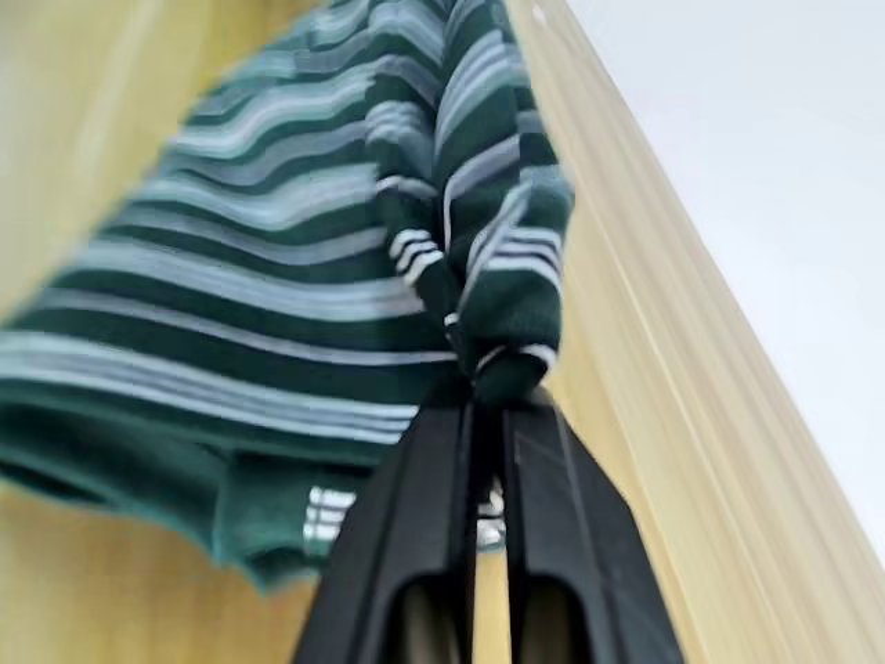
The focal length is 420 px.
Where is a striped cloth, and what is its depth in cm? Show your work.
Location: (143, 404)
Opposite edges: (62, 500), (533, 101)
Span in the image = √((533 − 62)² + (500 − 101)²) = 617 px
Physical span ≈ 16.3 cm
Distance = focal length × physical span ÷ span in the image = 420 × 16.3 ÷ 617 = 11.1 cm
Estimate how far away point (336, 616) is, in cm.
5.3
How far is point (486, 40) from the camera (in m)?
0.118
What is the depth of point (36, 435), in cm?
10.5
